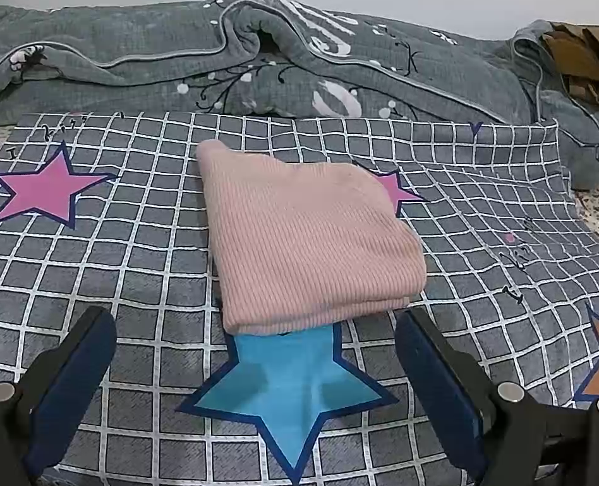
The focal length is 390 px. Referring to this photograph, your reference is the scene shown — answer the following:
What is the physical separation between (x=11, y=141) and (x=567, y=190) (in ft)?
3.28

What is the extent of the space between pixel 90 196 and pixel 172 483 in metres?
0.33

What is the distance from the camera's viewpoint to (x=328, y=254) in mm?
333

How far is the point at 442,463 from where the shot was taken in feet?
0.92

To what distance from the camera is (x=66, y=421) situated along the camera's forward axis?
2.89 inches

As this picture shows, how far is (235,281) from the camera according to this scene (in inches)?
12.24

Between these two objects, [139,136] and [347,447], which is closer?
[347,447]

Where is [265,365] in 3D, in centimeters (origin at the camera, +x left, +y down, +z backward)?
(2.6, 10.0, -30.3)

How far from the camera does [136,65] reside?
55.4cm

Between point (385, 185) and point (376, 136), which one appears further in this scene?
point (376, 136)

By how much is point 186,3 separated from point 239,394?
2.398 feet

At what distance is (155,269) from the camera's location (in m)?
0.35

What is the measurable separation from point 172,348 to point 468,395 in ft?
0.87

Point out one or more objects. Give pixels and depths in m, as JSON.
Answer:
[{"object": "grey checked sheet", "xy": [72, 272], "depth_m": 0.324}, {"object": "pink ribbed-knit garment", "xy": [309, 244], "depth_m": 0.338}, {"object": "rumpled grey quilted blanket", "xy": [148, 63], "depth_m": 0.561}, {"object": "blue star", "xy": [289, 391], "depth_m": 0.297}]

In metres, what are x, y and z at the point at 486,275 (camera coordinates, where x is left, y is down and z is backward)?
(-0.218, 0.041, -0.415)

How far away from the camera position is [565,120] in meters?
0.64

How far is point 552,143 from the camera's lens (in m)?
0.64

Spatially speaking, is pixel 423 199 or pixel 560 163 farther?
pixel 560 163
